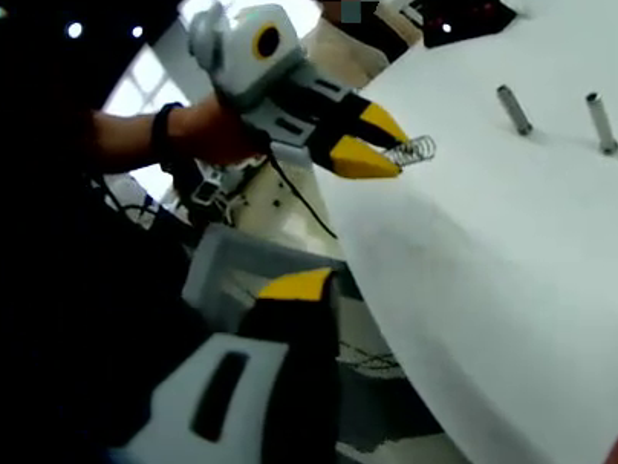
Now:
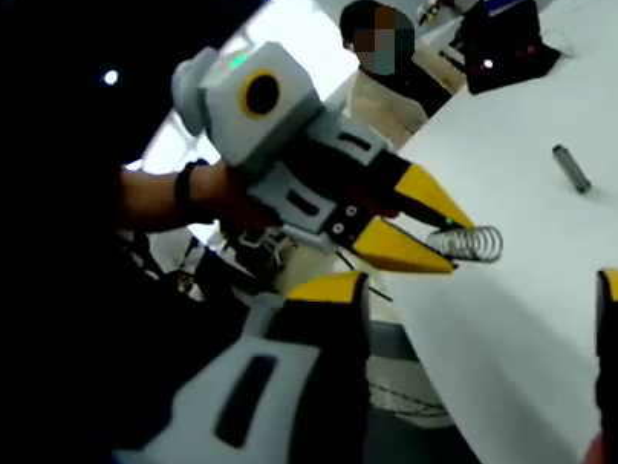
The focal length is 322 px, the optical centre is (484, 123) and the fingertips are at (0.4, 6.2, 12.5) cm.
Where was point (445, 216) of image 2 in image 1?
[396, 138]
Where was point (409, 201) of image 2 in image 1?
[369, 126]
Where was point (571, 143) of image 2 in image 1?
[514, 86]
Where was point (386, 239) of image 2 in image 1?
[353, 149]
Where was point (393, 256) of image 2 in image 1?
[358, 159]
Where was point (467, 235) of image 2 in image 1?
[409, 146]
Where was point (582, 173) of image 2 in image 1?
[524, 116]
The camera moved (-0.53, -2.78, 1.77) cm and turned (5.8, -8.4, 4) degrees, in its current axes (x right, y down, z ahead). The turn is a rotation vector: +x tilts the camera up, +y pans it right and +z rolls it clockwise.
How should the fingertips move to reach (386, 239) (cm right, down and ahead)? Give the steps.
Match in image 1: (353, 149)
Lens distortion: too large to triangulate
Depth: about 14.1 cm
Right of the camera: about -4.7 cm
Down from the camera: about 5.5 cm
From the fingertips = (right, down, depth) - fingertips = (-4.7, 5.5, 14.1) - (0.4, 6.2, 12.5) = (-5.1, -0.7, 1.6) cm
If I closed now, would that point be between the fingertips? no
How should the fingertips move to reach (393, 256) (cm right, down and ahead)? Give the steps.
Match in image 1: (358, 159)
Lens distortion: too large to triangulate
Depth: about 13.6 cm
Right of the camera: about -4.2 cm
Down from the camera: about 6.2 cm
From the fingertips = (right, down, depth) - fingertips = (-4.2, 6.2, 13.6) - (0.4, 6.2, 12.5) = (-4.6, 0.0, 1.1) cm
If I closed now, would that point be between the fingertips? maybe
